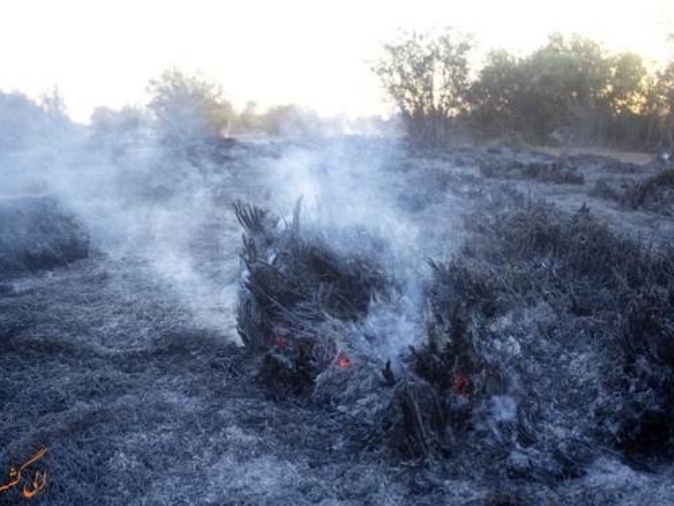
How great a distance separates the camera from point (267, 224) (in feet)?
17.3

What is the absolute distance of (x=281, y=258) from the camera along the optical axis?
4.50 m

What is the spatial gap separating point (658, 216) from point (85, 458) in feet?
25.4

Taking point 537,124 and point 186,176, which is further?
point 537,124

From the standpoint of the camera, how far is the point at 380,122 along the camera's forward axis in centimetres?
2492

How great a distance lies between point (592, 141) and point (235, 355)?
63.3 feet

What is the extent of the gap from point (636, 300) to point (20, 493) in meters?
3.70

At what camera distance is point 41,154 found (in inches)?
588

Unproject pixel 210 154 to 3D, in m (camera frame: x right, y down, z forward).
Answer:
(-3.51, -2.75, 15.18)

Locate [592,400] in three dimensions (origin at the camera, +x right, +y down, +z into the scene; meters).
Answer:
(1.48, 0.85, 3.06)

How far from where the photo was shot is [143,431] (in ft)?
10.6

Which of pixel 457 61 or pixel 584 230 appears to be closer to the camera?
pixel 584 230

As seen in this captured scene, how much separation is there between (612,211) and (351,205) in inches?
166

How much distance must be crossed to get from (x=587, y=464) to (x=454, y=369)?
0.82 metres

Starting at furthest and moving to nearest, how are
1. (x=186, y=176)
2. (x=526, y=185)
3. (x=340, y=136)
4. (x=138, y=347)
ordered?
1. (x=340, y=136)
2. (x=186, y=176)
3. (x=526, y=185)
4. (x=138, y=347)

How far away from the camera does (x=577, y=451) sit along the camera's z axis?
279cm

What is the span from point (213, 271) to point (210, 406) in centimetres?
302

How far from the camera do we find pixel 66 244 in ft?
23.2

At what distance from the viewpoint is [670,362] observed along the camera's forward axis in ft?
9.62

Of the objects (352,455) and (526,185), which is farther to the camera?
(526,185)

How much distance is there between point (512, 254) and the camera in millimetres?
4826

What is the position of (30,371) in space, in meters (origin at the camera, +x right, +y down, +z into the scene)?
(-2.21, 0.86, 3.98)

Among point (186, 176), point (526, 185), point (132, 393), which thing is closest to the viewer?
point (132, 393)
